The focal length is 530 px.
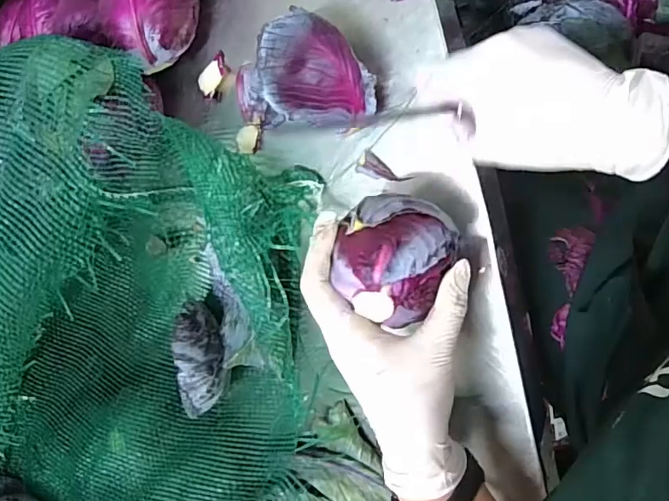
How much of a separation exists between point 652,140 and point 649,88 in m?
0.028

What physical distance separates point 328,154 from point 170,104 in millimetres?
195

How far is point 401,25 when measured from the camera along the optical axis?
0.360m

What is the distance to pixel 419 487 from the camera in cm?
30.3

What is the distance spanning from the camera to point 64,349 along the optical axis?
0.565 m

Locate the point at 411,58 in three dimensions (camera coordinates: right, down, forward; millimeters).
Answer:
(52, -140, 362)

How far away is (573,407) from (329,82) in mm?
348

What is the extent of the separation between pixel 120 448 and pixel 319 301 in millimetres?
325

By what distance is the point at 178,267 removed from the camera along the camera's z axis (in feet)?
1.740

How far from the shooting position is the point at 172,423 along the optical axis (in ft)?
1.632

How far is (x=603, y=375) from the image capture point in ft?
1.299

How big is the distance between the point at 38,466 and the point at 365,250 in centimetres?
49.4

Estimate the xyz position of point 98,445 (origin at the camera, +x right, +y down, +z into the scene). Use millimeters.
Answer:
(-260, 201, 491)

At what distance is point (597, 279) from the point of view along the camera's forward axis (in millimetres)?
421

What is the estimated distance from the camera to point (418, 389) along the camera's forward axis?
0.966 feet

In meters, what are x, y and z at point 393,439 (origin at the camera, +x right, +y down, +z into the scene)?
(0.033, 0.116, 0.306)

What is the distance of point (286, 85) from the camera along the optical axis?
40.3 centimetres
